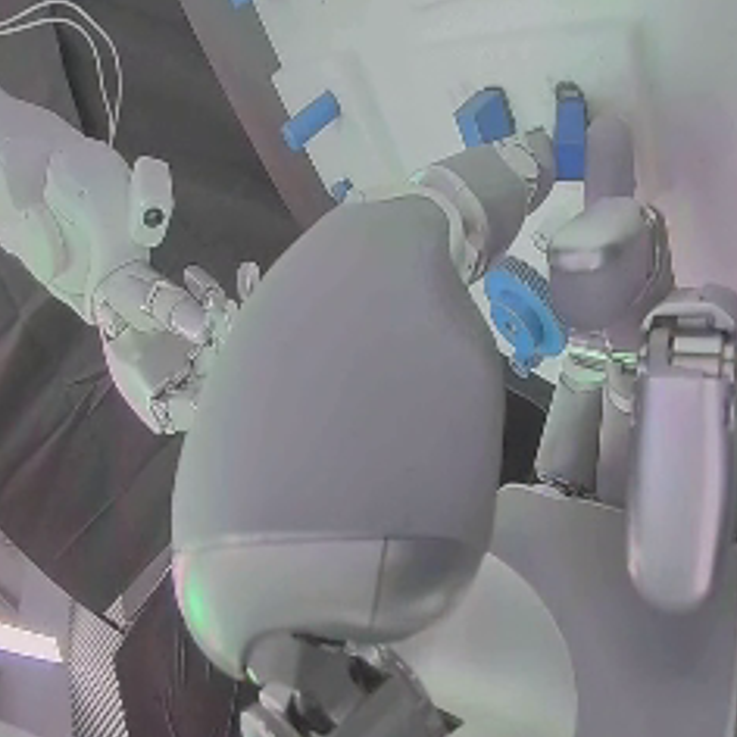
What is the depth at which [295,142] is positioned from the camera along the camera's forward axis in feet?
0.835

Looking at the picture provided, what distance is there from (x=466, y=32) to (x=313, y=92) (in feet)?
0.571

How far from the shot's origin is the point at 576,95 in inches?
4.19

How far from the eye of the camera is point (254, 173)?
49.63 inches

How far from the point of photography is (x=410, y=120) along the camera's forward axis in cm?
21.8

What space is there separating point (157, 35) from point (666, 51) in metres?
1.191

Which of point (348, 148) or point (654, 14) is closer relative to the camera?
point (654, 14)

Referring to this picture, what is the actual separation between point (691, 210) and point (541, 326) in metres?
0.117

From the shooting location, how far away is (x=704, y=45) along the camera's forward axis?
0.225 ft

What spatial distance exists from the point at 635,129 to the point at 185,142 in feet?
4.090

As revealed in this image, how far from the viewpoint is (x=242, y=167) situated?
1.234 metres

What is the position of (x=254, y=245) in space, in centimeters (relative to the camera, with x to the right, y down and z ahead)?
(-38.4, -30.5, 138.9)

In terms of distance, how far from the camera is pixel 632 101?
9.2 cm

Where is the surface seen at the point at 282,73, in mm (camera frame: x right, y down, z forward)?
(-83, -189, 325)

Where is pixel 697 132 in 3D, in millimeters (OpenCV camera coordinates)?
(91, -52, 86)

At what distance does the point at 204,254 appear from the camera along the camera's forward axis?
1.311m

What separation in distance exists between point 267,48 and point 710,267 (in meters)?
0.393

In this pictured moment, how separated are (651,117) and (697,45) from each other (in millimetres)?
25

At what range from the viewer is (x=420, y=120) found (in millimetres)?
209
